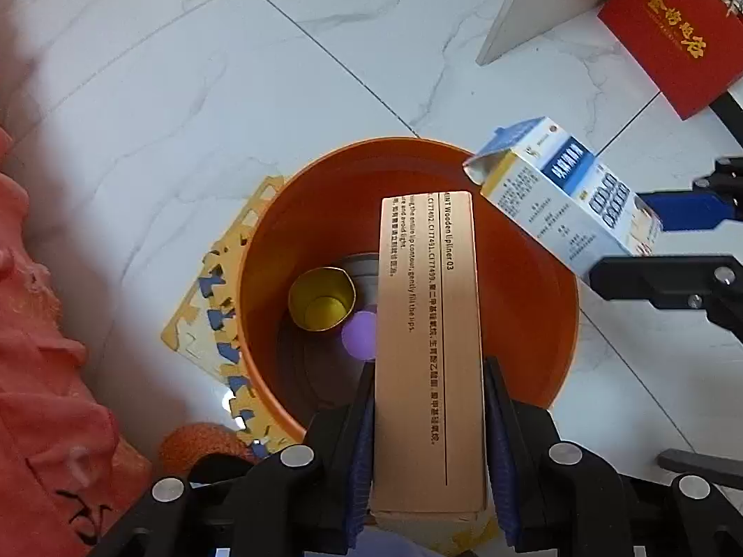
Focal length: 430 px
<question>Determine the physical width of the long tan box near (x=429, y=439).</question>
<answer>Approximately 2.6 centimetres.</answer>
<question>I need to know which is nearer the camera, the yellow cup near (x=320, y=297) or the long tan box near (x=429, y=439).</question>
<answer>Should be the long tan box.</answer>
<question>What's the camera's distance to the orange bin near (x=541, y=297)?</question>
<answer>The depth is 33.3 centimetres.</answer>
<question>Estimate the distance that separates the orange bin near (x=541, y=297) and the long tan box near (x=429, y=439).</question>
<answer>They're about 25.5 centimetres apart.</answer>
